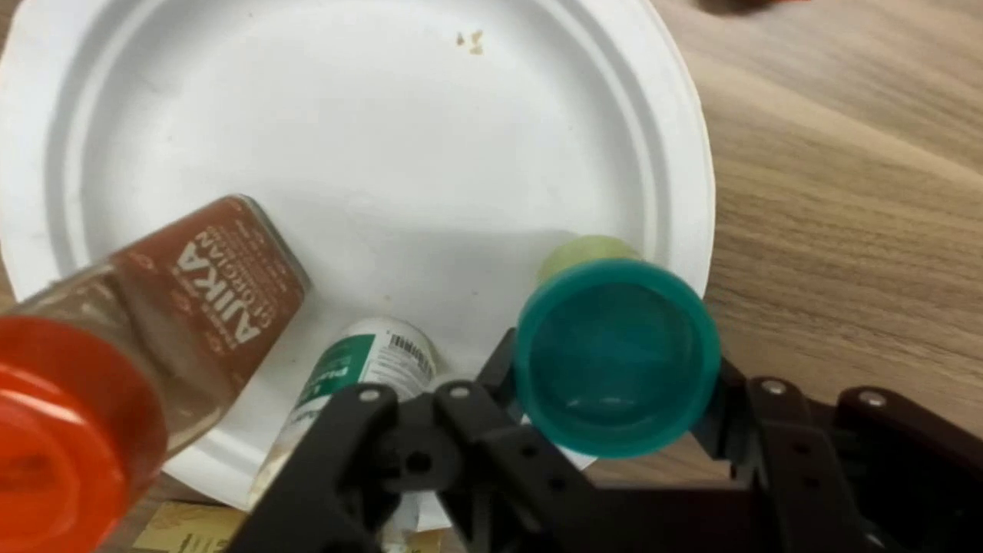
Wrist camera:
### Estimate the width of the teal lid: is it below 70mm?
Yes.

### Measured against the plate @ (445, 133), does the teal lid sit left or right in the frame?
Right.

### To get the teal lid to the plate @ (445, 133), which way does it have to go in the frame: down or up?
Up.

